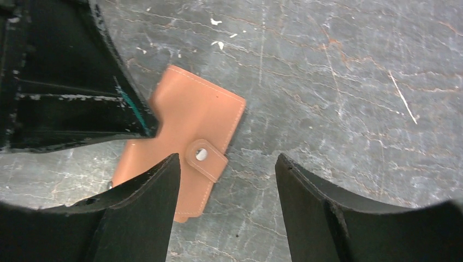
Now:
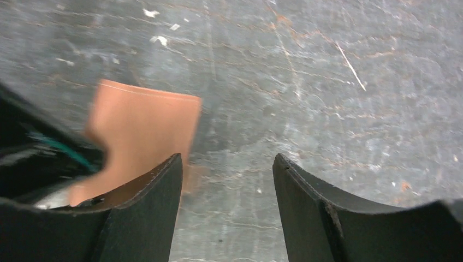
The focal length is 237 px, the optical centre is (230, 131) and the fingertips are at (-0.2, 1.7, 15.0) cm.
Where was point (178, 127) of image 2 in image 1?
[220, 119]
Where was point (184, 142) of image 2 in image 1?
[224, 134]
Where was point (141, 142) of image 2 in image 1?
[187, 123]
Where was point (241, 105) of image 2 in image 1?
[280, 112]
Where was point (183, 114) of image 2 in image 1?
[226, 109]
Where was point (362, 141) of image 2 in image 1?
[407, 175]
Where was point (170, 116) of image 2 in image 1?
[215, 107]
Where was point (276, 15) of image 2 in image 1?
[328, 38]
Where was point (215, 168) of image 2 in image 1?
[245, 164]
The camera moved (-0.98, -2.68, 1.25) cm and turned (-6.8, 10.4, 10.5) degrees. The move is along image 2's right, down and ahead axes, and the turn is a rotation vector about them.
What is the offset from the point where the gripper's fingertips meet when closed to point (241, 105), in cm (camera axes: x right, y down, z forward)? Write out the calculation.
In image 1: (280, 112)
Lens distortion: small
Without the rotation = (280, 112) rotated by (6.8, -10.4, -10.5) degrees = (230, 79)
Shift in y = 79 - 105 = -26 px
Pixels from centre = 79 - 131 = -52 px
Depth = (focal length × move down - pixels from centre × move ahead) / shift = (237 × (-2.68) - (-52) × 1.25) / (-26) = (-635.16 - (-65)) / (-26) = -570.16 / (-26) = 21.9 cm
Right of the camera = (x - centre x) × depth / focal length = (241 - 230) × 21.9 / 237 = 1.0 cm
Down from the camera = (y - centre y) × depth / focal length = (105 - 131) × 21.9 / 237 = -2.4 cm
From the fingertips = (right, down, depth) - fingertips = (1.0, -2.4, 21.9) - (-0.2, 1.7, 15.0) = (1.2, -4.1, 6.9) cm
Would the fingertips close on that exact spot? no
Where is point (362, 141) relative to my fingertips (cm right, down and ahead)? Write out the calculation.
In image 1: (407, 175)
Lens distortion: small
Without the rotation = (407, 175) rotated by (6.8, -10.4, -10.5) degrees = (349, 118)
Shift in y = 118 - 141 = -23 px
Pixels from centre = 118 - 131 = -13 px
Depth = (focal length × move down - pixels from centre × move ahead) / shift = (237 × (-2.68) - (-13) × 1.25) / (-23) = (-635.16 - (-16.25)) / (-23) = -618.91 / (-23) = 26.9 cm
Right of the camera ≈ 15.2 cm
Down from the camera ≈ 1.1 cm
From the fingertips = (right, down, depth) - fingertips = (15.2, 1.1, 26.9) - (-0.2, 1.7, 15.0) = (15.4, -0.6, 11.9) cm
Would the fingertips close on that exact spot? no
